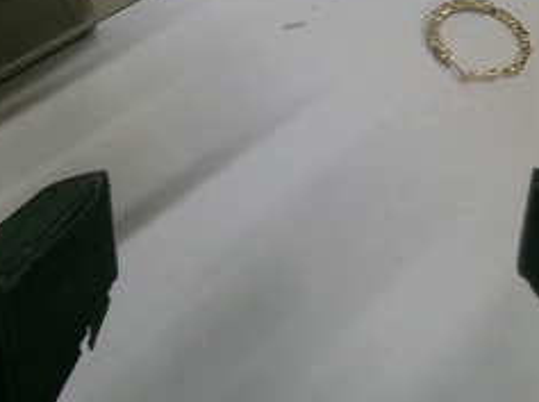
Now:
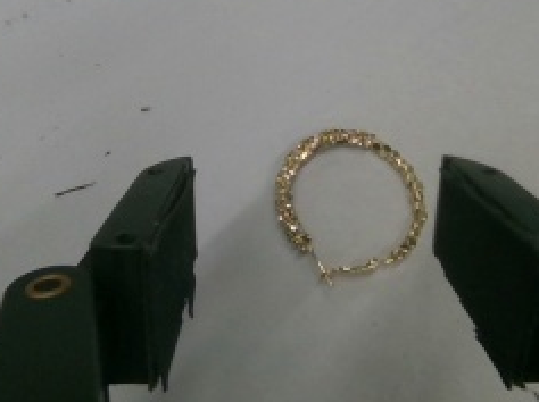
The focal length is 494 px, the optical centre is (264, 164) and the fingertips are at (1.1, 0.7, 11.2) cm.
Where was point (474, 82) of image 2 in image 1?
out of view
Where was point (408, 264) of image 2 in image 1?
[519, 77]
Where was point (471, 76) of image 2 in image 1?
out of view
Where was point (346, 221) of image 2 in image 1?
[476, 50]
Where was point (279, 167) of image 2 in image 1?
[428, 18]
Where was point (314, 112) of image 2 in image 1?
out of view
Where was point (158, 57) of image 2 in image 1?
out of view
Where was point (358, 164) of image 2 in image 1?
[481, 21]
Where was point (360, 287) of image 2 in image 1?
[488, 87]
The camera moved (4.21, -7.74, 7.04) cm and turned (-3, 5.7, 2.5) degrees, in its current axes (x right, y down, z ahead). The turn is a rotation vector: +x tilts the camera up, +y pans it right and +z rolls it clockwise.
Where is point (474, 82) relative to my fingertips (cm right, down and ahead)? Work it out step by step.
Same point in image 1: out of view, so can't triangulate
Estimated depth ≈ 16.6 cm
Right of the camera = (x - centre x) × depth / focal length = (474 - 264) × 16.6 / 494 = 7.1 cm
Down from the camera = (y - centre y) × depth / focal length = (82 - 164) × 16.6 / 494 = -2.8 cm
From the fingertips = (right, down, depth) - fingertips = (7.1, -2.8, 16.6) - (1.1, 0.7, 11.2) = (6.0, -3.5, 5.4) cm
Between the fingers? no
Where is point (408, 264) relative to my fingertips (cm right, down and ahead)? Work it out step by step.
Same point in image 1: (519, 77)
Lens distortion: small
Corrected for the turn = (519, 77) rotated by (3, -5.7, -2.5) degrees = (458, 45)
Parallax in y = 45 - 264 = -219 px
Pixels from centre = 45 - 164 = -119 px
Depth = (focal length × move down - pixels from centre × move ahead) / parallax = (494 × (-7.74) - (-119) × 7.04) / (-219) = (-3823.56 - (-837.76)) / (-219) = -2985.8 / (-219) = 13.6 cm
Right of the camera = (x - centre x) × depth / focal length = (408 - 264) × 13.6 / 494 = 4.0 cm
Down from the camera = (y - centre y) × depth / focal length = (264 - 164) × 13.6 / 494 = 2.8 cm
From the fingertips = (right, down, depth) - fingertips = (4.0, 2.8, 13.6) - (1.1, 0.7, 11.2) = (2.9, 2.1, 2.4) cm
Between the fingers? no
